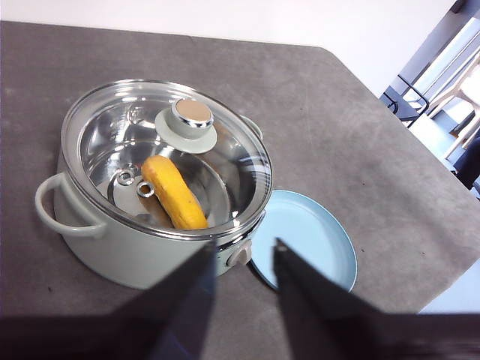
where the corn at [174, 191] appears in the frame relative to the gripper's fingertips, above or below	above
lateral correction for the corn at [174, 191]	left
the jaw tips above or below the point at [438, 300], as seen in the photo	above
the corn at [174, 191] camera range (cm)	41
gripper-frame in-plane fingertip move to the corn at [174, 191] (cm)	left 9, then down 8
